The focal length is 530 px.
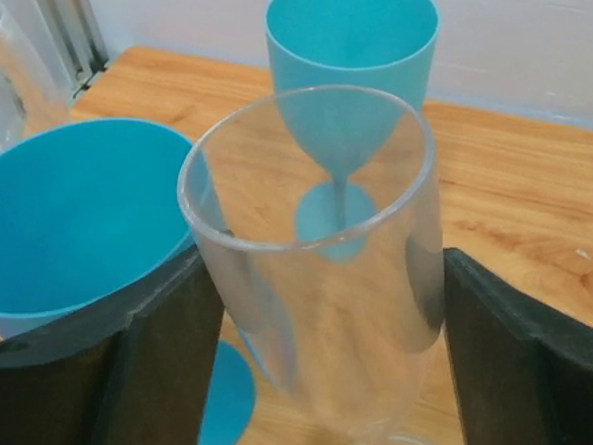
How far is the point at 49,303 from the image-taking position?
217 mm

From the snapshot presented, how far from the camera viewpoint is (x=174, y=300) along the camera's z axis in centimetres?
10.6

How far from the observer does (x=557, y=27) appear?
14.70 inches

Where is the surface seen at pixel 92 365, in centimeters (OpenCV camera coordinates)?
(-2.7, 1.9, 7.3)

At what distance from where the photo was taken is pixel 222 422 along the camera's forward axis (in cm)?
29.1

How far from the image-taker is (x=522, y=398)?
83 millimetres

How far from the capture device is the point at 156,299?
0.334 feet

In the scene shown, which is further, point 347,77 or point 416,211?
point 347,77

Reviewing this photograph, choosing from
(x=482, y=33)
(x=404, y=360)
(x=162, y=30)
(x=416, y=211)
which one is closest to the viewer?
(x=416, y=211)

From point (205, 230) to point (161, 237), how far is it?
0.14 meters

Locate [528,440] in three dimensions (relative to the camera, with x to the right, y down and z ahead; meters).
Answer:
(0.036, 0.034, 0.081)

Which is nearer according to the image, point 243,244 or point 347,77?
point 243,244

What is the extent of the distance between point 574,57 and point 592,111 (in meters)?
0.06

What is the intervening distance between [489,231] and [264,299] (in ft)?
0.94

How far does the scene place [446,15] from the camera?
39.5 centimetres

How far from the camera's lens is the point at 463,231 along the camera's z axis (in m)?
0.36

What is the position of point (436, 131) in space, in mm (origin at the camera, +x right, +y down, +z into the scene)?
(116, -75, 426)

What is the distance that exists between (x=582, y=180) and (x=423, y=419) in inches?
8.91

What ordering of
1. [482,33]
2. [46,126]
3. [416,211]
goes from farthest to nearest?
[482,33] → [46,126] → [416,211]

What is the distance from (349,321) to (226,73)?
0.41 m

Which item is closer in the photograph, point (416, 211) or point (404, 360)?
point (416, 211)

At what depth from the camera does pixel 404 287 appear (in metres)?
0.11

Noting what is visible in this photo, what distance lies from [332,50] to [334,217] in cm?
16.4
